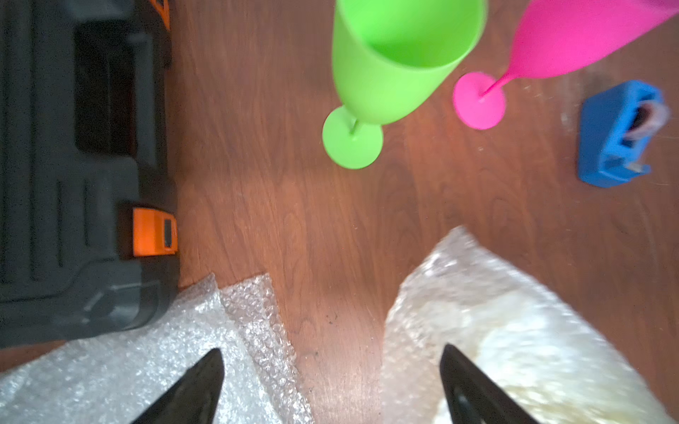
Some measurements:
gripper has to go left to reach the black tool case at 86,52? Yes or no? Yes
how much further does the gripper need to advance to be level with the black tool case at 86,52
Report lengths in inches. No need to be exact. The black tool case at 86,52 is 7 in ahead.
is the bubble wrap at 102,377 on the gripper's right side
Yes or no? No
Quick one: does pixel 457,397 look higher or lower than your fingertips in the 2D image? Pixel 457,397 is lower in the 2D image.
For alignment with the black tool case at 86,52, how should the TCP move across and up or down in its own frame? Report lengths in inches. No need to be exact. You'd move 8 in to the left and 4 in up.
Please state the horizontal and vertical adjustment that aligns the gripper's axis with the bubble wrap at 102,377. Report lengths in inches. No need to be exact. In the gripper's own frame, pointing the fingers straight at the bubble wrap at 102,377 calls for a shift of 8 in to the left and 5 in down.
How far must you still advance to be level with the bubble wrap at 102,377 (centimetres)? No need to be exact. Close to 7 cm.
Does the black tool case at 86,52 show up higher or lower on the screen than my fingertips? In the image, the black tool case at 86,52 appears higher than the fingertips.
